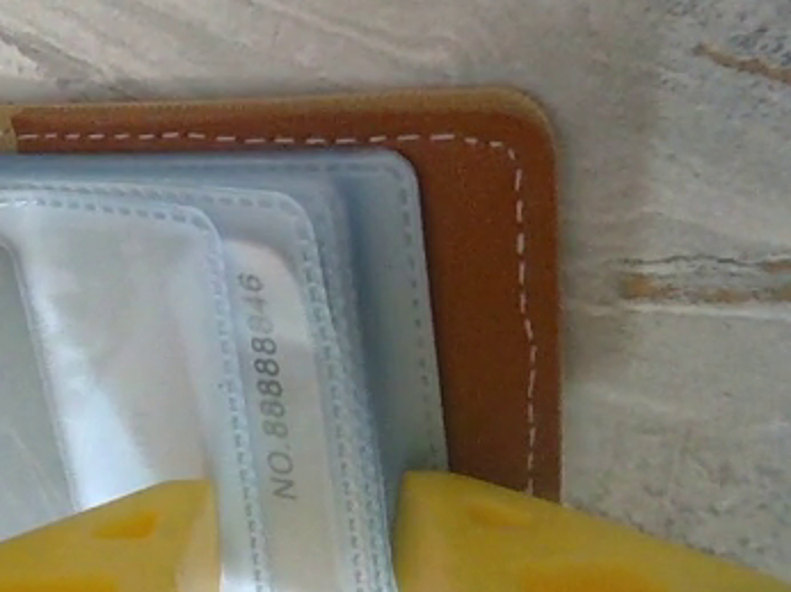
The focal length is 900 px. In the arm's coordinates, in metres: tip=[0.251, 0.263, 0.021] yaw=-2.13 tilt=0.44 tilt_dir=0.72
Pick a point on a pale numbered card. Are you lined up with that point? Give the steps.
Pale numbered card: pixel (298, 419)
Spot straight below the gripper: (314, 517)
Offset right in the image ≈ 0.001 m
Offset up in the image ≈ 0.016 m
Image right, in the arm's axes = (cos(yaw), sin(yaw)) = (cos(-2.13), sin(-2.13)) = (-0.531, -0.848)
Image up, in the arm's axes = (-sin(yaw), cos(yaw)) = (0.848, -0.531)
Move = offset right * image right + offset up * image up = 0.001 * (-0.531, -0.848) + 0.016 * (0.848, -0.531) = (0.013, -0.009) m
Goal = tip + move = (0.251, 0.263) + (0.013, -0.009) = (0.264, 0.254) m
Length of the move = sqrt(0.013^2 + (-0.009)^2) = 0.016 m
Lined up (within 0.02 m)? 0.016 < 0.02, so yes
